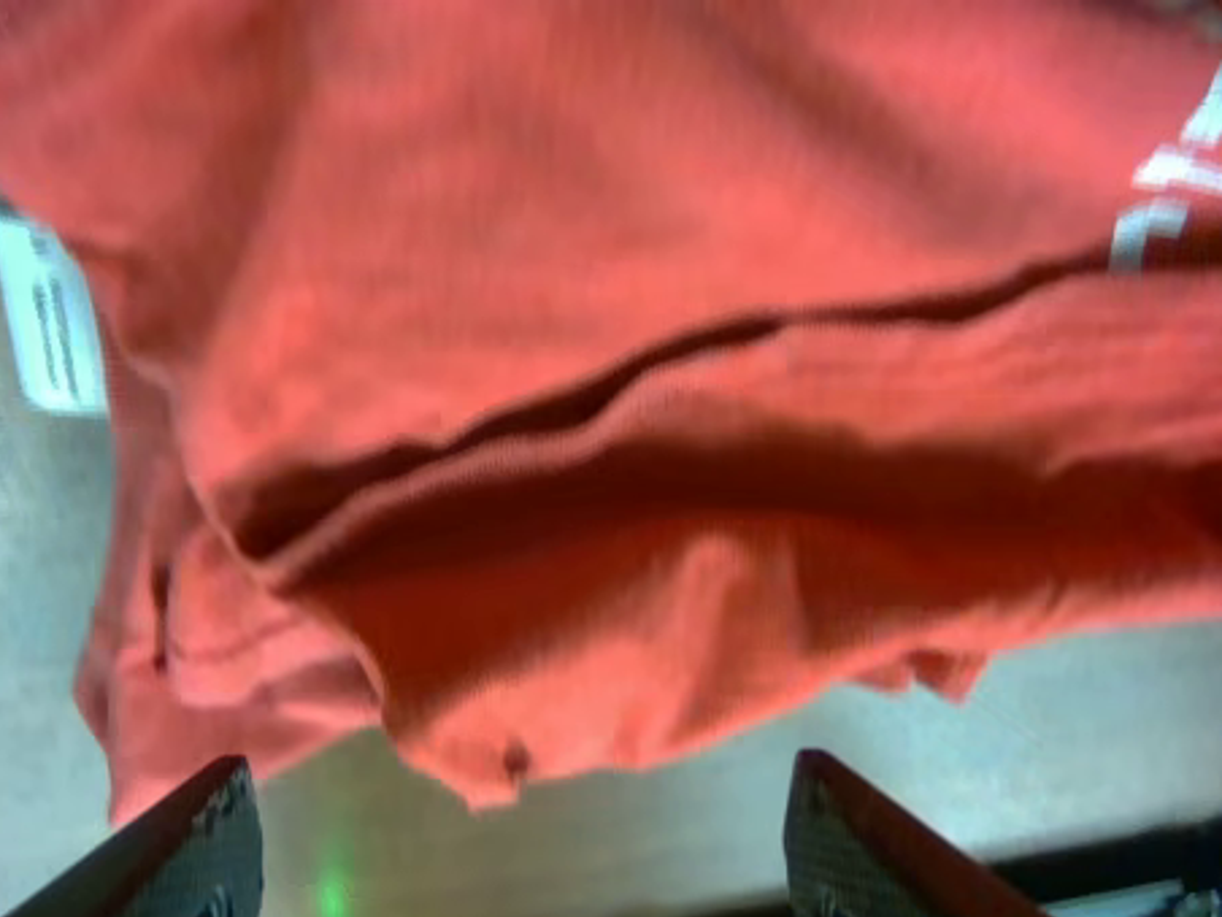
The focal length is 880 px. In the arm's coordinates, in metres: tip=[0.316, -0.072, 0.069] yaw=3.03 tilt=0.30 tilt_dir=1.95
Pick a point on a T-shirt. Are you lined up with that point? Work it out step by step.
T-shirt: at (734, 355)
Going straight down, the gripper lands at: (470, 452)
Gap right in the picture: about 0.042 m
Gap up in the picture: about 0.015 m
Picture right, in the arm's axes = (cos(yaw), sin(yaw)) = (cos(3.03), sin(3.03)) = (-0.994, 0.111)
Picture up, in the arm's axes = (-sin(yaw), cos(yaw)) = (-0.111, -0.994)
Move = gap right * picture right + gap up * picture up = 0.042 * (-0.994, 0.111) + 0.015 * (-0.111, -0.994) = (-0.043, -0.010) m
New position = tip + move = (0.316, -0.072) + (-0.043, -0.010) = (0.273, -0.082) m
Length of the move = sqrt((-0.043)^2 + (-0.010)^2) = 0.044 m
Lined up (within 0.02 m)? 0.044 >= 0.02, so no
